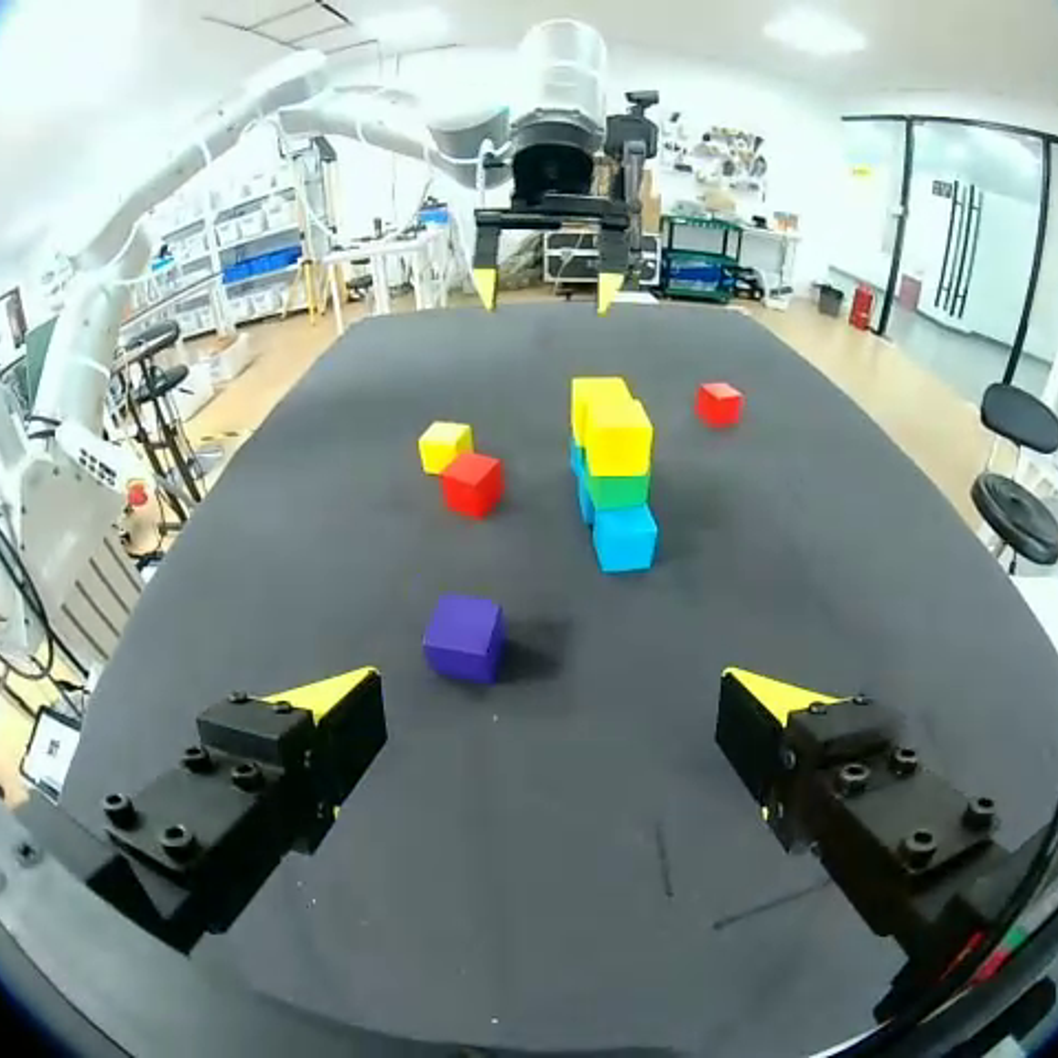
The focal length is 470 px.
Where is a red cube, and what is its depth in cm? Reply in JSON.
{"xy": [472, 483], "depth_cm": 28.7}
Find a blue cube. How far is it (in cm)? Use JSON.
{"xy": [624, 534], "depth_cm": 25.5}
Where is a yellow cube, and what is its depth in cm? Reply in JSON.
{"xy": [620, 428], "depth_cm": 22.5}
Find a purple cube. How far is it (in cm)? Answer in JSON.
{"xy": [461, 644], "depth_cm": 19.6}
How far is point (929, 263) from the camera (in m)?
2.753
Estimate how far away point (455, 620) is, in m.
0.205
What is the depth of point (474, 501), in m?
0.296
